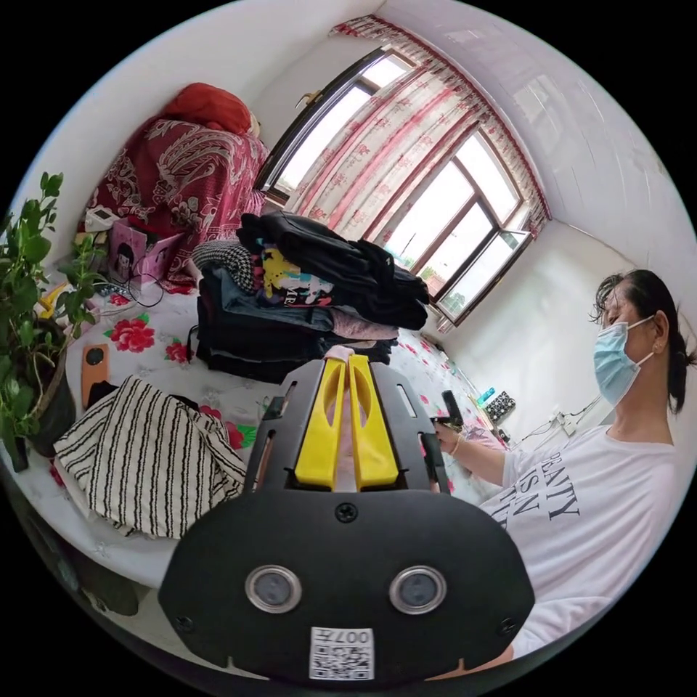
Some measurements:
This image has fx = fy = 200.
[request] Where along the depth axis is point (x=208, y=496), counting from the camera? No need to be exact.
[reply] 0.3 m
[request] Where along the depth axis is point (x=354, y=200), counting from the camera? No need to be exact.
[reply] 1.5 m
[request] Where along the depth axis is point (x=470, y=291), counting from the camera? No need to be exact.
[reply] 2.4 m
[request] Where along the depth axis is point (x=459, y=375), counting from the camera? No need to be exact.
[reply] 2.5 m
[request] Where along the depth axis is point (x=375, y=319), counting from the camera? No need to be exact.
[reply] 0.7 m
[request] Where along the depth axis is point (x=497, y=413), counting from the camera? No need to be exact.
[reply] 2.0 m
